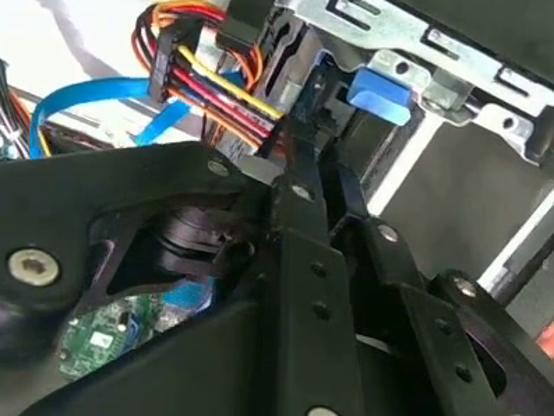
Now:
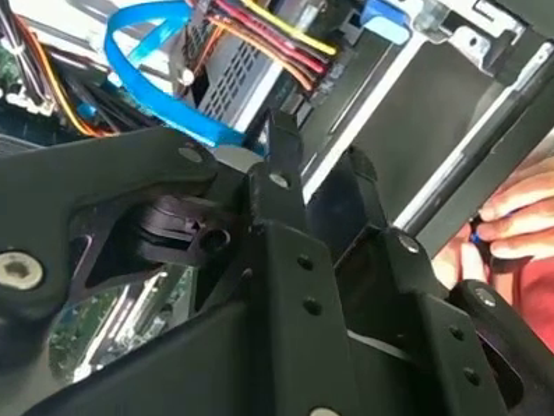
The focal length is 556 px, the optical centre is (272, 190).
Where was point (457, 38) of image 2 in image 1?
[484, 118]
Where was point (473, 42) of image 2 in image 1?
[508, 123]
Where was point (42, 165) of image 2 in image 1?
on the gripper
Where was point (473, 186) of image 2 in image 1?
[523, 310]
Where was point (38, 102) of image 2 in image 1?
hidden
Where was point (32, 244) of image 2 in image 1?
on the gripper
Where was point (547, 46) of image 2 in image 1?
out of view
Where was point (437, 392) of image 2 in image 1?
on the gripper
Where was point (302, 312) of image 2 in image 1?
on the gripper
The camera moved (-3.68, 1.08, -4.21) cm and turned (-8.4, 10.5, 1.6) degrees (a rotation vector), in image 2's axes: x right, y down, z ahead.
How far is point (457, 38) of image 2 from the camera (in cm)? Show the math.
Match in image 1: (484, 118)
Lens distortion: small
Without the rotation = (484, 118) rotated by (8.4, -10.5, -1.6) degrees = (375, 34)
Shift in x = 375 - 457 = -82 px
Pixels from centre = 375 - 272 = 103 px
Depth = (focal length × move right - pixels from centre × move ahead) / shift = (556 × (-3.68) - 103 × (-4.21)) / (-82) = (-2046.08 - (-433.63)) / (-82) = -1612.45 / (-82) = 19.7 cm
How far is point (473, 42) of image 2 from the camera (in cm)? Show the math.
Match in image 1: (508, 123)
Lens distortion: small
Without the rotation = (508, 123) rotated by (8.4, -10.5, -1.6) degrees = (397, 39)
Shift in x = 397 - 473 = -76 px
Pixels from centre = 397 - 272 = 125 px
Depth = (focal length × move right - pixels from centre × move ahead) / shift = (556 × (-3.68) - 125 × (-4.21)) / (-76) = (-2046.08 - (-526.25)) / (-76) = -1519.83 / (-76) = 20.0 cm
